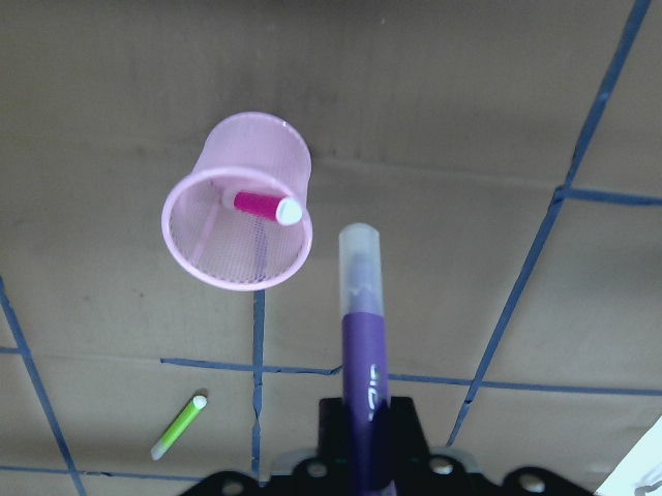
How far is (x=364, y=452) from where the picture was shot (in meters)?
0.14

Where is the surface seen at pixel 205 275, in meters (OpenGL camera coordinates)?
(-0.081, -0.017, -0.297)

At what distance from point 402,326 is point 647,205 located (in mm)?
237

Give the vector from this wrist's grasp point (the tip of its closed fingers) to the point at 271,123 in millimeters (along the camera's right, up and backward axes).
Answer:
(-57, 146, -175)

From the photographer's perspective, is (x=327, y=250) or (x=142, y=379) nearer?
(x=327, y=250)

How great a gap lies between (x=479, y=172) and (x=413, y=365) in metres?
0.24

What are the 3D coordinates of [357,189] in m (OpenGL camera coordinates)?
(0.018, 0.047, -0.383)

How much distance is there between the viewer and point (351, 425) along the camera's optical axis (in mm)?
143

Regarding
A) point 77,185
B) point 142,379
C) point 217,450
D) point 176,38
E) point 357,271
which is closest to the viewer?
point 357,271

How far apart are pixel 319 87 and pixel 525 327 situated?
315 millimetres

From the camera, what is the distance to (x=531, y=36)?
0.31 m

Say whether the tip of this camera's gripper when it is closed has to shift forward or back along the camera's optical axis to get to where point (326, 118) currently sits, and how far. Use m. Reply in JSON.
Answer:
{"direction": "forward", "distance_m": 0.186}

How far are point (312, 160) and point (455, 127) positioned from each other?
0.357ft

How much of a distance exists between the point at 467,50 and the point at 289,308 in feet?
0.90

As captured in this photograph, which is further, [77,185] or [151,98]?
[77,185]

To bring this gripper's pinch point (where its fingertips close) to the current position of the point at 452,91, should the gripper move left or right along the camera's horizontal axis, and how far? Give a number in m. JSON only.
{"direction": "right", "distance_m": 0.070}

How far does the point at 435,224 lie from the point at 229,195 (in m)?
0.17

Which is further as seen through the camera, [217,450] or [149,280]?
[217,450]

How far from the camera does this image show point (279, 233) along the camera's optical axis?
320 millimetres

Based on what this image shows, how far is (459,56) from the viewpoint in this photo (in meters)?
0.32

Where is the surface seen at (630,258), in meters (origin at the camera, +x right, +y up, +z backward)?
(0.264, -0.010, -0.426)

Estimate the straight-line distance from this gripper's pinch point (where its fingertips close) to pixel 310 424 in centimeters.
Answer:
45.3

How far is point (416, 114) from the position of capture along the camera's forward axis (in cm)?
34.5

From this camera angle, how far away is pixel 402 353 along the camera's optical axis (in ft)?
1.65

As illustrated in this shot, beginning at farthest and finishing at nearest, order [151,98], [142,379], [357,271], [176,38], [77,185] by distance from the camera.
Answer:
[142,379] → [77,185] → [151,98] → [176,38] → [357,271]

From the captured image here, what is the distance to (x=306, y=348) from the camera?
1.639ft

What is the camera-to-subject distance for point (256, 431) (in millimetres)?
592
